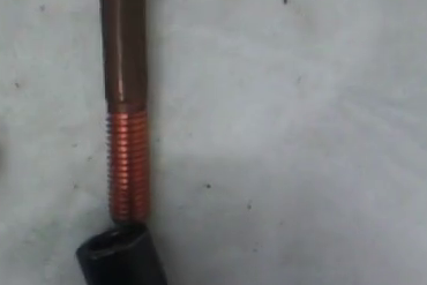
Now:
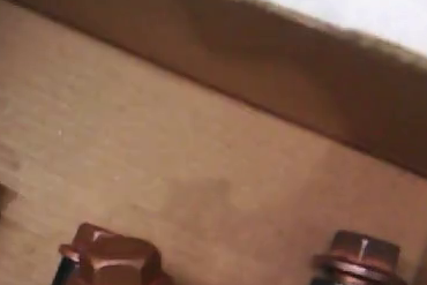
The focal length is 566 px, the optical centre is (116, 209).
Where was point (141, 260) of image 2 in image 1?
moved
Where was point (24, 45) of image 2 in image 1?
out of view
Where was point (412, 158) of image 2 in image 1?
out of view
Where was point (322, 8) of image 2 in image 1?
out of view
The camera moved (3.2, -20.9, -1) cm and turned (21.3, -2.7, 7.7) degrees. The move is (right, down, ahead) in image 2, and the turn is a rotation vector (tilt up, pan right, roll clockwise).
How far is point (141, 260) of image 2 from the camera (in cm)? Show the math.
Same point in image 1: it moved, so can't triangulate
Depth ≈ 10.1 cm
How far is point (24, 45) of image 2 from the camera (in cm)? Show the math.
Same point in image 1: out of view, so can't triangulate
Depth ≈ 16.6 cm
